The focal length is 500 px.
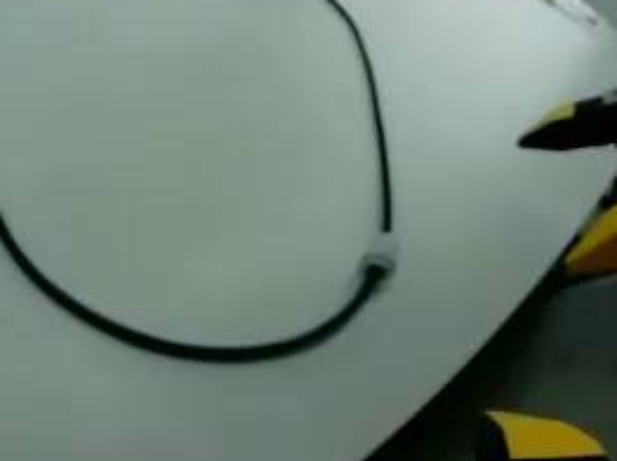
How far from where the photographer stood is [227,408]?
22.8 cm

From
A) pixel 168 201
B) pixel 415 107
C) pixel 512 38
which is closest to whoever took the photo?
pixel 168 201

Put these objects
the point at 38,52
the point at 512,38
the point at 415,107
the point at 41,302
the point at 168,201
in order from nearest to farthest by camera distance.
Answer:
the point at 41,302 → the point at 168,201 → the point at 38,52 → the point at 415,107 → the point at 512,38

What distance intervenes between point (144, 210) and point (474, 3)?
805 millimetres

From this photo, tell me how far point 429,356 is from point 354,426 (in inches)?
2.88

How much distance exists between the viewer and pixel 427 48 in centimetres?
58.5

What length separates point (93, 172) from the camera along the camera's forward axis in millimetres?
279

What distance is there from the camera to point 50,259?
234mm

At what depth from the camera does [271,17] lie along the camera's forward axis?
0.481 metres

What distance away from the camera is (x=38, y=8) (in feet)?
1.163

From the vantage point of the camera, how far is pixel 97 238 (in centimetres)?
25.4

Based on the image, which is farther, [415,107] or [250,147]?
[415,107]

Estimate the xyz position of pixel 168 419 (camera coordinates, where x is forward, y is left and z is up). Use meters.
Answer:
(0.213, 0.062, -0.089)

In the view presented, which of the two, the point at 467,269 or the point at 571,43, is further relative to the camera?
the point at 571,43

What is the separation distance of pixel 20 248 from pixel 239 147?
0.167 m

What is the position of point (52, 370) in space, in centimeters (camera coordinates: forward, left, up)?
(20.2, 11.5, -6.7)

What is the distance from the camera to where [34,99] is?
0.292 metres

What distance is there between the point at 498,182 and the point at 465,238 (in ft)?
0.349

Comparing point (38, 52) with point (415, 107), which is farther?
point (415, 107)

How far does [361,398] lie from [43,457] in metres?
0.164

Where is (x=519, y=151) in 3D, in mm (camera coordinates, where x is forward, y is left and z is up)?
(510, -234, 82)

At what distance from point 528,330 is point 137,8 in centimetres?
42.8

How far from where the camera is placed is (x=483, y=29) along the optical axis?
2.446 feet
